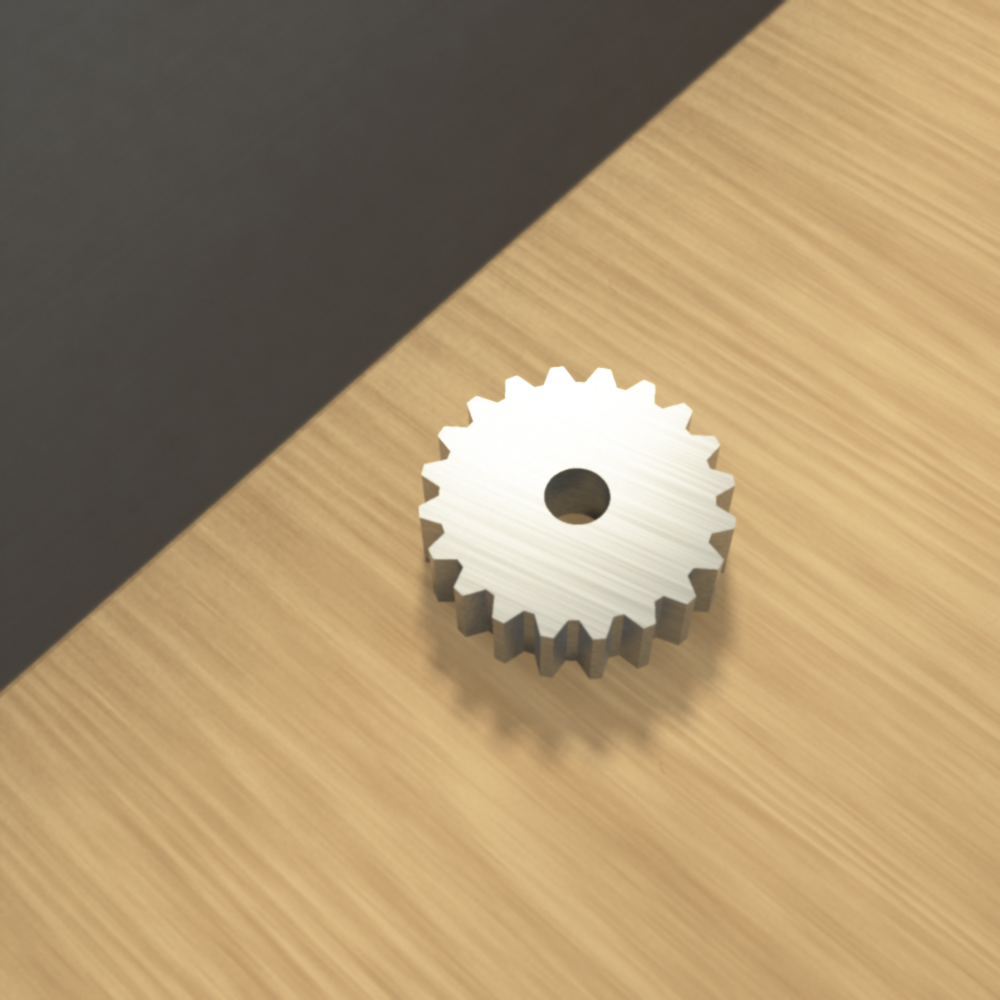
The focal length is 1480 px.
<question>Which is the closer of the two, pixel x=202, y=41 or pixel x=637, y=578?</question>
<answer>pixel x=637, y=578</answer>
<question>Which is the closer of the two, the gear at x=557, y=564 or pixel x=170, y=287?</question>
<answer>the gear at x=557, y=564</answer>
<question>From the camera, how far is pixel x=793, y=439 in millimeters?</question>
<answer>approx. 281 millimetres</answer>
<question>how far the gear at x=557, y=564 from pixel x=743, y=603
Measure in millimeters.</question>
<answer>approx. 37 millimetres</answer>
<question>how far away is pixel x=637, y=578 from pixel x=509, y=423
Measure in millimeters.</question>
<answer>approx. 38 millimetres</answer>
<question>Distance, pixel x=202, y=41 to pixel x=793, y=439 in millimeters?</question>
<answer>approx. 241 millimetres</answer>
<question>How far away does pixel x=743, y=603 sit from the point where this was shot in millimeters?</question>
<answer>approx. 263 millimetres</answer>
<question>What distance is pixel x=709, y=577 from the camera at in millimeters?</question>
<answer>approx. 251 millimetres</answer>
